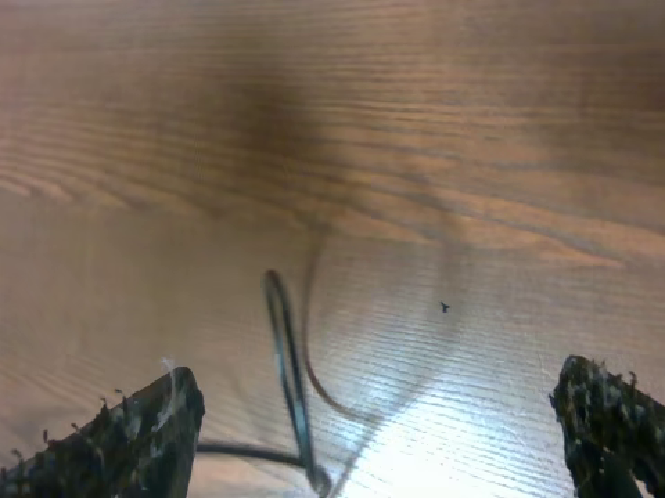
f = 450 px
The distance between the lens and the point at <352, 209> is 308 millimeters.
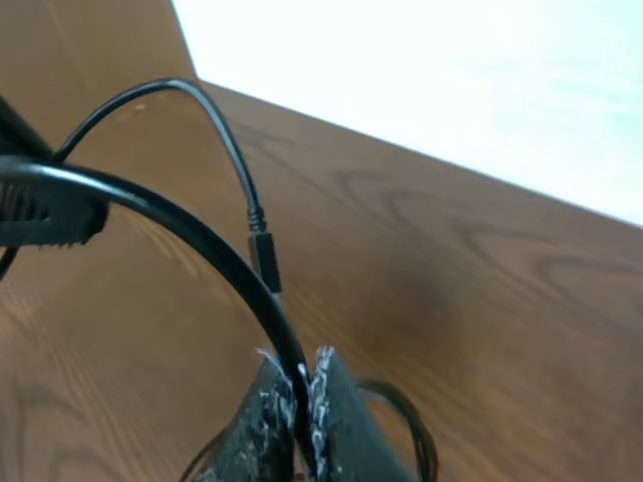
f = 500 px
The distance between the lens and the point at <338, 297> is 544 millimeters.
